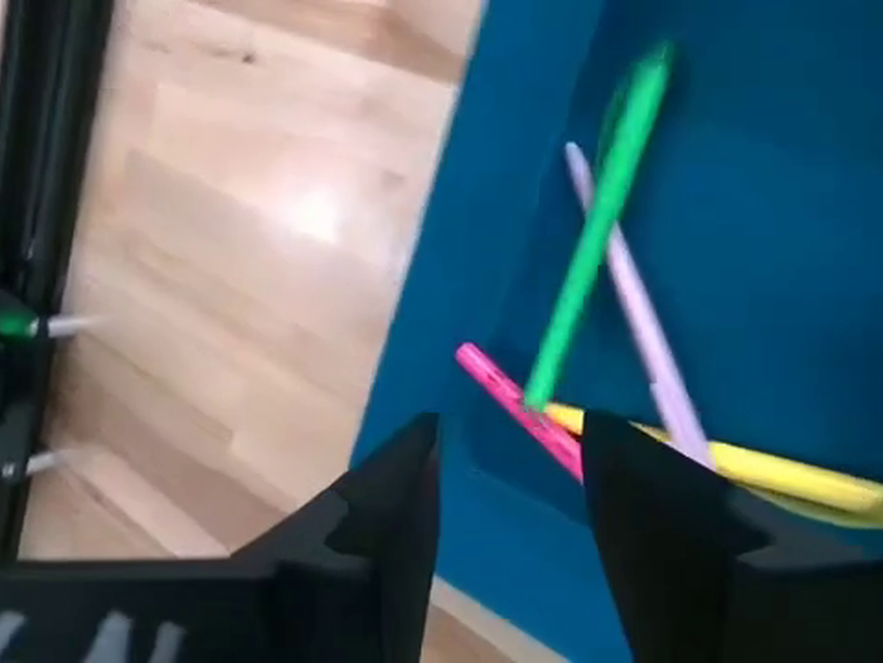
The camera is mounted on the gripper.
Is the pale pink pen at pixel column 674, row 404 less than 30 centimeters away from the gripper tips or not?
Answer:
yep
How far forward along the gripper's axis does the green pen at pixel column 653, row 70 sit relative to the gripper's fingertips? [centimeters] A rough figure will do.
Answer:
approximately 13 centimeters
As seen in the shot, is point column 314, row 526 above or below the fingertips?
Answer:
below
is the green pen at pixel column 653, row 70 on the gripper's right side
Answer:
yep
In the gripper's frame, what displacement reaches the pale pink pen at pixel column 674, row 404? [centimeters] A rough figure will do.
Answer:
right: 6 centimeters; down: 4 centimeters; forward: 9 centimeters
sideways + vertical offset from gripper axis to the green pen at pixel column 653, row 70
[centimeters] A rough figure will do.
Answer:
right: 6 centimeters; up: 7 centimeters
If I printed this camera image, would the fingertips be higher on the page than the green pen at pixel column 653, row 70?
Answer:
nope
